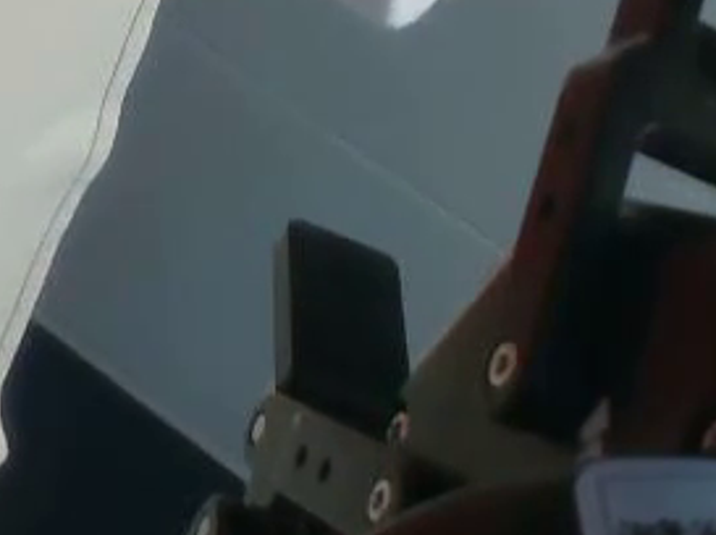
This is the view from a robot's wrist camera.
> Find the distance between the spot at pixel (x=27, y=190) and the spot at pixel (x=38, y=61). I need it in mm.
about 91 mm
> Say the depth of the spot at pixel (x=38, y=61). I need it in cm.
about 70.6 cm
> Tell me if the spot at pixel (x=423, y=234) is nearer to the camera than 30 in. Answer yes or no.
no
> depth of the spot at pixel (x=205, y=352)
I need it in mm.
about 1665 mm
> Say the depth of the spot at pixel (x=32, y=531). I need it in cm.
about 155.8 cm
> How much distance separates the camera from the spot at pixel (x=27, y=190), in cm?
about 77.6 cm
